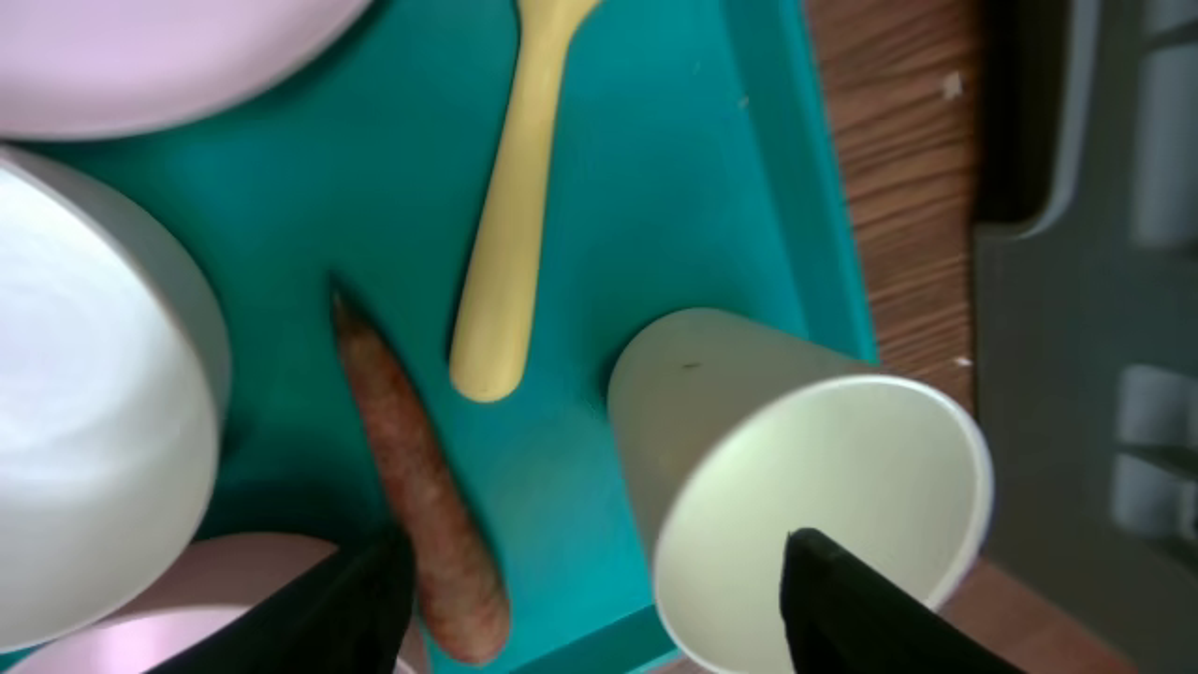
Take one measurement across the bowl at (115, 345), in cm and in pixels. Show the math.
True size ≈ 9.3 cm
Edge pixels: (115, 193), (115, 609)
Size in the image = 609 − 193 = 416 px
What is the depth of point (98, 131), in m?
0.131
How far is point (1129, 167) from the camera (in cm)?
15.7
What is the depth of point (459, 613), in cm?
18.5
